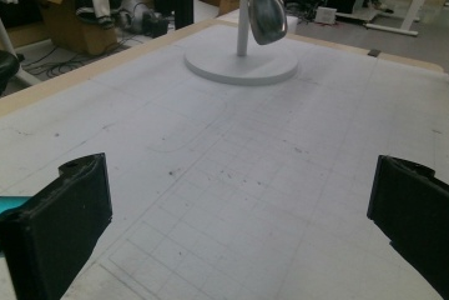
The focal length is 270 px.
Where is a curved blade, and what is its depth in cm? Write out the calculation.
Pixel: (267, 19)
Edge pixels: (251, 22), (286, 22)
Size in the image = 286 - 251 = 35 px
True size ≈ 5.0 cm
Depth = focal length · true size / size in the image = 270 · 5.0 / 35 = 38.6 cm
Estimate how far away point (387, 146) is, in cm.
32.1
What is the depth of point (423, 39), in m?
2.651
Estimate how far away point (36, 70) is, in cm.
190.8
